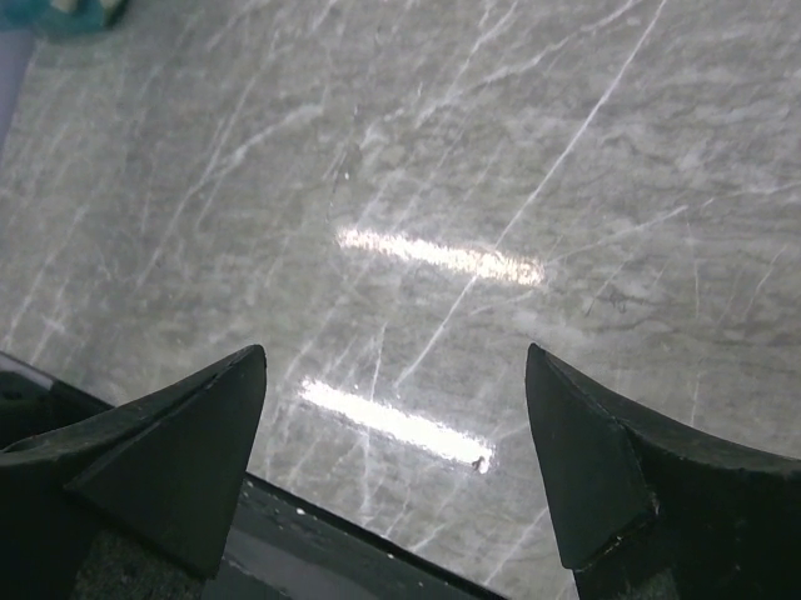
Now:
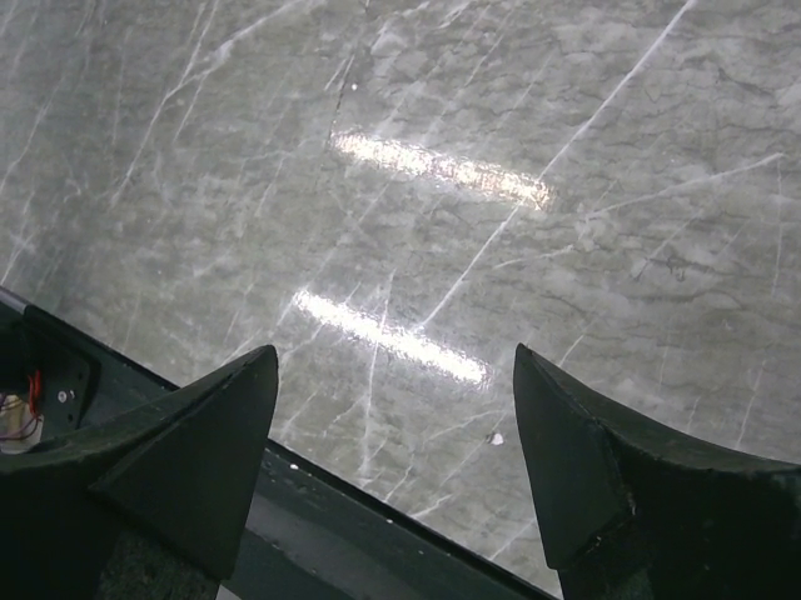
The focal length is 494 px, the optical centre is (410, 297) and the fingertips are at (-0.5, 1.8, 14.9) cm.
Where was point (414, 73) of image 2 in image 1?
[395, 162]
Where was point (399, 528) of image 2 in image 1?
[400, 562]
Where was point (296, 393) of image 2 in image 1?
[301, 441]
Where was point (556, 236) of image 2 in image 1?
[518, 284]
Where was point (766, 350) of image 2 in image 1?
[699, 364]
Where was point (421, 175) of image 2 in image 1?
[404, 242]
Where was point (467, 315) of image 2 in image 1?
[449, 357]
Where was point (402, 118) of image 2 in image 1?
[386, 198]
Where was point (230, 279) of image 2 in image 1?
[242, 342]
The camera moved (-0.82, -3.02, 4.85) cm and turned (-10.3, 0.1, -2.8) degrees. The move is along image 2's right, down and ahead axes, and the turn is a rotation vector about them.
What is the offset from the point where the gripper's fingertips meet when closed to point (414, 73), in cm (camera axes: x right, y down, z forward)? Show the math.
Same point in image 1: (395, 162)
Lens distortion: small, but the shift is too small to rely on once the turn is undone
Estimated depth: about 31.1 cm
Right of the camera: about 0.3 cm
Down from the camera: about -14.3 cm
From the fingertips = (right, down, depth) - fingertips = (0.3, -14.3, 31.1) - (-0.5, 1.8, 14.9) = (0.8, -16.1, 16.2) cm
Between the fingers? no
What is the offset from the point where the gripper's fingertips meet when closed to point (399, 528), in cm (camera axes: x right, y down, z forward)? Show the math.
Same point in image 1: (400, 562)
Lens distortion: small
With the camera's turn undone = (400, 562) rotated by (10.3, -0.1, 2.8) degrees = (390, 456)
Disparity in y = 456 - 528 = -72 px
Pixels from centre = 456 - 297 = 159 px
Depth = (focal length * move down - pixels from centre * move ahead) / disparity = (494 * (-3.02) - 159 * 4.85) / (-72) = (-1491.88 - 771.15) / (-72) = -2263.03 / (-72) = 31.4 cm
Right of the camera = (x - centre x) * depth / focal length = (399 - 410) * 31.4 / 494 = -0.7 cm
Down from the camera = (y - centre y) * depth / focal length = (528 - 297) * 31.4 / 494 = 14.7 cm
From the fingertips = (right, down, depth) - fingertips = (-0.7, 14.7, 31.4) - (-0.5, 1.8, 14.9) = (-0.2, 12.9, 16.5) cm
Between the fingers? no
